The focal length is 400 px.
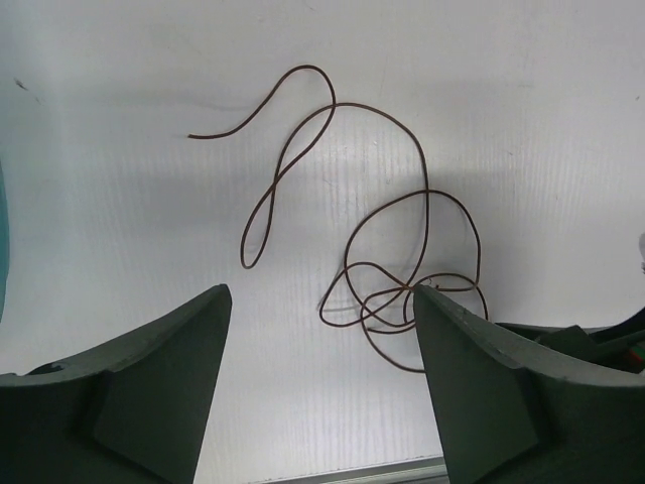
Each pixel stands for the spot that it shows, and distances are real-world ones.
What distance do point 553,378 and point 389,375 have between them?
231 mm

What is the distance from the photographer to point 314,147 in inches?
9.54

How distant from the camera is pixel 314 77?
0.768 feet

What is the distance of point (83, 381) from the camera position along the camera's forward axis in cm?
6.2

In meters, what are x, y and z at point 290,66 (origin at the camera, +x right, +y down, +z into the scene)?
(-0.020, -0.107, 0.231)

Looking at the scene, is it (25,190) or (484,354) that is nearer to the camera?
(484,354)

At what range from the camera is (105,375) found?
6.8 centimetres

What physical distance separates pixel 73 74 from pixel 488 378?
250 millimetres

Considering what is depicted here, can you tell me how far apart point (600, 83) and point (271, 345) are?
282 mm

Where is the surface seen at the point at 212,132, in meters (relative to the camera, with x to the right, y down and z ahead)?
(-0.066, -0.068, 0.232)

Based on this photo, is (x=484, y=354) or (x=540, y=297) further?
(x=540, y=297)

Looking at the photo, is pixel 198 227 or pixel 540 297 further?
pixel 540 297

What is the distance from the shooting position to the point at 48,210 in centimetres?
22.7

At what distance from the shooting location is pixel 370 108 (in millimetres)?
242

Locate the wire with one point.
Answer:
(425, 222)

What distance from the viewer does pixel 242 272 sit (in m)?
0.25

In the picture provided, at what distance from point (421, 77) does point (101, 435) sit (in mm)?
245

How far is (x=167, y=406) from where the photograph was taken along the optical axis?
9.3cm
